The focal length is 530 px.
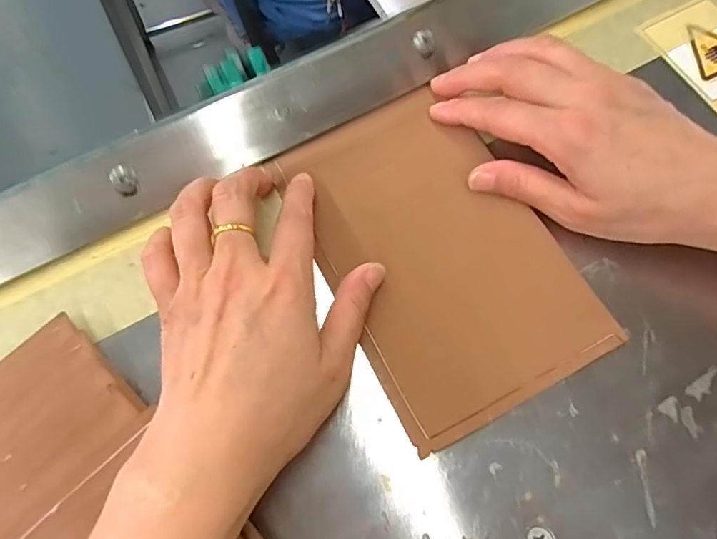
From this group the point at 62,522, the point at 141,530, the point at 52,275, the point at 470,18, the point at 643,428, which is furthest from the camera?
the point at 470,18

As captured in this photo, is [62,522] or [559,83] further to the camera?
[559,83]

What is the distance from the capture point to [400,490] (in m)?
0.242

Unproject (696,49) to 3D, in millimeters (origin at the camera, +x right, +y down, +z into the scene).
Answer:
(208, -135, 328)

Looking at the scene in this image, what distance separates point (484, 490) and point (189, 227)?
17.7 cm

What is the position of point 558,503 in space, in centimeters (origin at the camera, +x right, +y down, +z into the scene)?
(8.9, 10.4, 23.7)

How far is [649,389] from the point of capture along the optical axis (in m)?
0.254

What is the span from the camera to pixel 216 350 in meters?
0.217

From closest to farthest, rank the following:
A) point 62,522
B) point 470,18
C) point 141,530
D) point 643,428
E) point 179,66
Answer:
point 141,530
point 62,522
point 643,428
point 470,18
point 179,66

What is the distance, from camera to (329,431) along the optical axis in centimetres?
24.9

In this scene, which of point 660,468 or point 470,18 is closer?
point 660,468

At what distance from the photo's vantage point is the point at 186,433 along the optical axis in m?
0.199

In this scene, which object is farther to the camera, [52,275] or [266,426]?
[52,275]

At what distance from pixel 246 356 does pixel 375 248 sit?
0.317 feet

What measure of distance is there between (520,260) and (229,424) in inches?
6.38

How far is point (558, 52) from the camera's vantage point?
271 millimetres

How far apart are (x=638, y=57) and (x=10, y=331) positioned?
1.272 ft

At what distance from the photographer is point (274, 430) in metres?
0.206

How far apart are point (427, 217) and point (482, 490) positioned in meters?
0.135

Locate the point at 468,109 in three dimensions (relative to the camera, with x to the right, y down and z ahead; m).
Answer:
(0.059, -0.086, 0.285)

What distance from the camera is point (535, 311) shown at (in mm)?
266

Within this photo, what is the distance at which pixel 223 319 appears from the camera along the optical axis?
222 mm

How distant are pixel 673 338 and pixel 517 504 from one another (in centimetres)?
11.2
